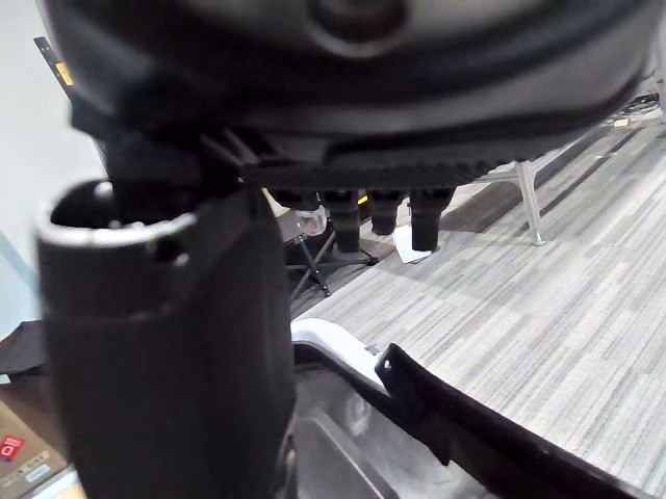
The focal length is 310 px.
1. Pixel (552, 222) — depth in inches? A rough figure will do. Format: JSON
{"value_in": 51}
2. Is pixel (75, 333) further back in the scene than pixel (585, 220)? Format: JSON
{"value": false}
3. Let me know the depth of pixel (409, 282). Use inches. A rough figure will do. Format: JSON
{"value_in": 53}
